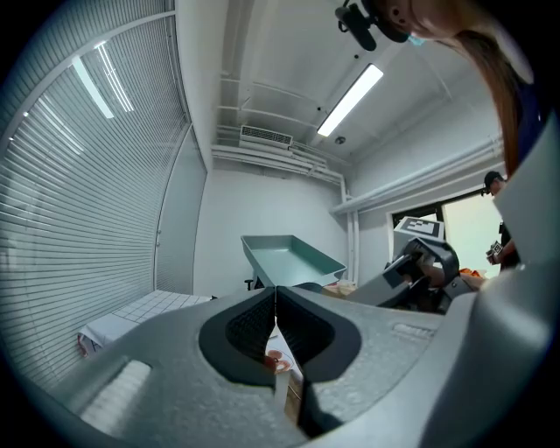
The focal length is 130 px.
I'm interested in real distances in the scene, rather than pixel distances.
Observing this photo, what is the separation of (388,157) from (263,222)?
285.7cm

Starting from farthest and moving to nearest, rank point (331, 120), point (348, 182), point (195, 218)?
1. point (348, 182)
2. point (195, 218)
3. point (331, 120)

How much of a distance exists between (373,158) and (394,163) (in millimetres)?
547

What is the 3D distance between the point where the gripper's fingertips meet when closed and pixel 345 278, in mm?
3345

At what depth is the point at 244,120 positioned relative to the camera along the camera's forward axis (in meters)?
2.126

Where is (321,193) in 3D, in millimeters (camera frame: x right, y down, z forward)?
(1031, -698, 3080)

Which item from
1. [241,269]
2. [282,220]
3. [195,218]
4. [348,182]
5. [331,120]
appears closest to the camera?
[331,120]

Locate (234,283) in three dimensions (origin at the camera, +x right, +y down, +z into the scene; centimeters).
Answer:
(-78.5, 106.2, 213.6)

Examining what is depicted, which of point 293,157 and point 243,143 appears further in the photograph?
point 293,157

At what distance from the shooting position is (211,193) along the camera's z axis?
90.62 inches

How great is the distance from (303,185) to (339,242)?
162.1 cm

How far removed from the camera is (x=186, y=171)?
1.330m

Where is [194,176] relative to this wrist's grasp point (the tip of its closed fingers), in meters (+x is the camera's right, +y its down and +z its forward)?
(-1.176, -0.697, 1.495)

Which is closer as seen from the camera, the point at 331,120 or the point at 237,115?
the point at 331,120

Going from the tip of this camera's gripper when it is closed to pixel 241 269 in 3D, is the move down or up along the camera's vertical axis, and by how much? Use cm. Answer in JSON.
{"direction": "down", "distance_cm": 78.7}

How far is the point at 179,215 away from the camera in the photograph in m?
1.290

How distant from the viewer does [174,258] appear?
1.185 meters

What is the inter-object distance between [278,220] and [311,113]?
212.5 cm

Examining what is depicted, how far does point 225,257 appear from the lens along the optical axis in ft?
7.129

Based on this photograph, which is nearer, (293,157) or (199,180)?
(199,180)

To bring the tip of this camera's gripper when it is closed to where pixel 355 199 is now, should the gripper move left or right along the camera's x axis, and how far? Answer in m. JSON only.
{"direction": "right", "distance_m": 1.515}

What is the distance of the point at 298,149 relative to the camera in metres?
2.567

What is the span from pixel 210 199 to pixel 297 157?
1.858 metres

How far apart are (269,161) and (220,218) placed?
4.625ft

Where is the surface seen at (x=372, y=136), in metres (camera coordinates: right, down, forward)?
(1.979, -1.820, 2.174)

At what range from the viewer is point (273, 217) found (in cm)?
259.5

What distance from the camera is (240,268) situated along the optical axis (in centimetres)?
222.0
